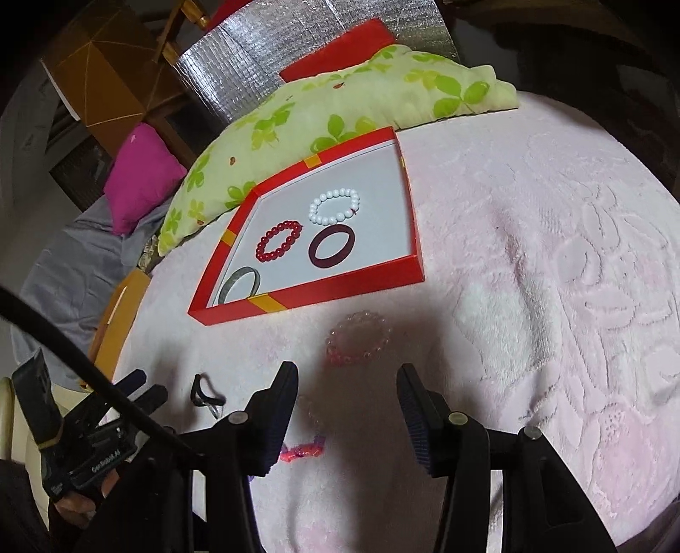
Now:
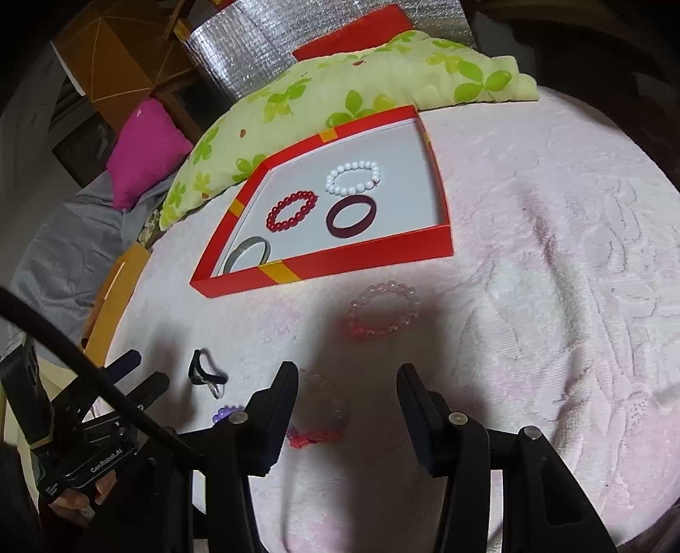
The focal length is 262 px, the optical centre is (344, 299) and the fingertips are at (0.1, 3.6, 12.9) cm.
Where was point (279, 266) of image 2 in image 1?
[266, 298]
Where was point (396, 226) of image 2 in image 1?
[371, 255]
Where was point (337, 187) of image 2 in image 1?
[319, 217]
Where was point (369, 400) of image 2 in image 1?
[347, 419]
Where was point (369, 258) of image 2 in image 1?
[347, 288]
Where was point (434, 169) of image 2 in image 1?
[408, 196]
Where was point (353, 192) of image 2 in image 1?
[334, 222]
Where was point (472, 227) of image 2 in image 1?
[444, 251]
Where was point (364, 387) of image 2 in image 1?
[342, 408]
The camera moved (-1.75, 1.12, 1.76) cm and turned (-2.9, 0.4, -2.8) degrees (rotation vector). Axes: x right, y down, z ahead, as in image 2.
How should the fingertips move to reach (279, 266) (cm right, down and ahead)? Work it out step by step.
Match in image 1: (266, 298)
Lens distortion: small
With the camera's turn undone = (266, 298) rotated by (2.9, -0.4, 2.8) degrees = (264, 281)
Disparity in x = 264 - 279 = -15 px
Pixels from centre = 264 - 344 = -80 px
Depth = (focal length * move right - pixels from centre * move ahead) / disparity = (262 * (-1.75) - (-80) * 1.76) / (-15) = (-458.5 - (-140.8)) / (-15) = -317.7 / (-15) = 21.2 cm
Right of the camera ≈ -5.4 cm
Down from the camera ≈ -2.7 cm
From the fingertips = (right, down, depth) - fingertips = (-5.4, -2.7, 21.2) - (0.1, 3.6, 12.9) = (-5.5, -6.3, 8.3) cm
Would closing now pinch that exact spot? no
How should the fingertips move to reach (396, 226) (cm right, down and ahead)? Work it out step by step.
Match in image 1: (371, 255)
Lens distortion: small
With the camera's turn undone = (371, 255) rotated by (2.9, -0.4, 2.8) degrees = (372, 243)
Disparity in x = 372 - 396 = -24 px
Pixels from centre = 372 - 344 = 28 px
Depth = (focal length * move right - pixels from centre * move ahead) / disparity = (262 * (-1.75) - 28 * 1.76) / (-24) = (-458.5 - 49.28) / (-24) = -507.78 / (-24) = 21.2 cm
Right of the camera ≈ 4.4 cm
Down from the camera ≈ -6.2 cm
From the fingertips = (right, down, depth) - fingertips = (4.4, -6.2, 21.2) - (0.1, 3.6, 12.9) = (4.3, -9.8, 8.3) cm
Would closing now pinch that exact spot? no
